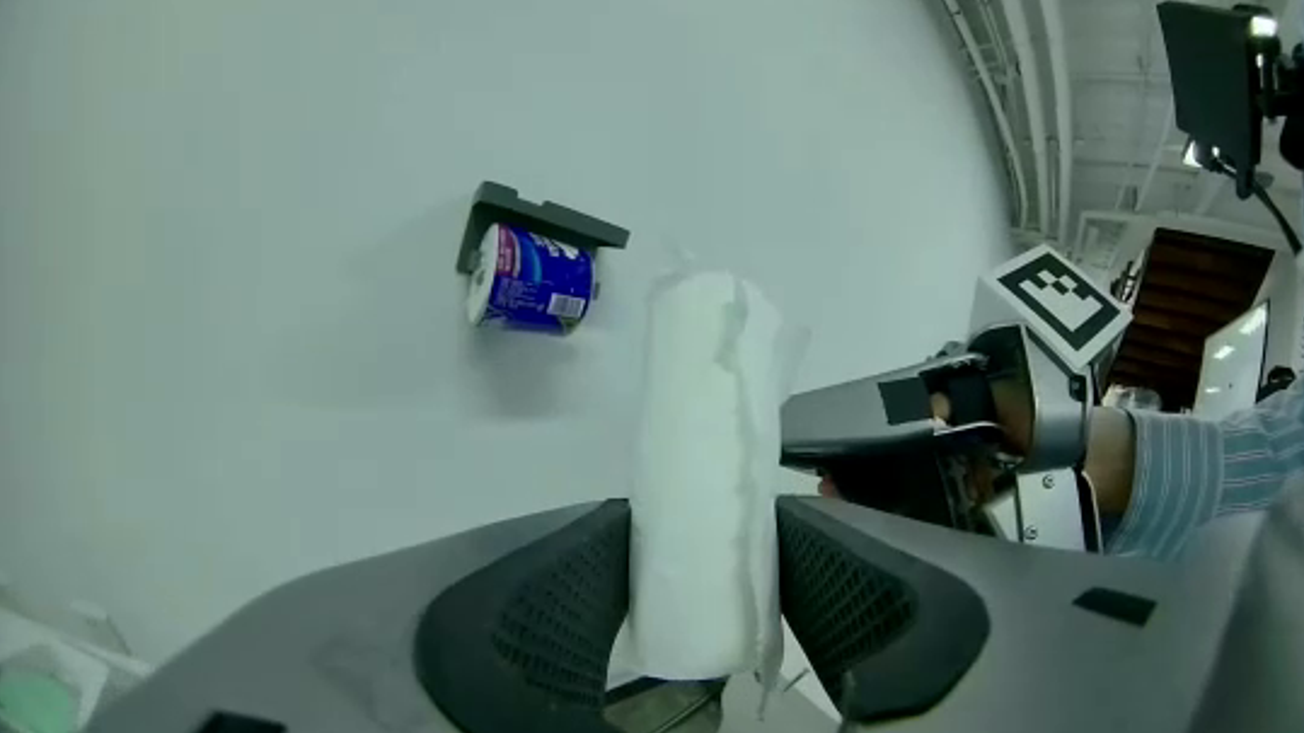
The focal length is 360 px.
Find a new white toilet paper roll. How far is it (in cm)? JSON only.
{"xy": [722, 351], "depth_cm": 9.9}
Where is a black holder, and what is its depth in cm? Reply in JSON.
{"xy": [497, 201], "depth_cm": 32.2}
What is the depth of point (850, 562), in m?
0.062
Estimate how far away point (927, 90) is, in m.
1.072
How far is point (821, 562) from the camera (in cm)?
7.1
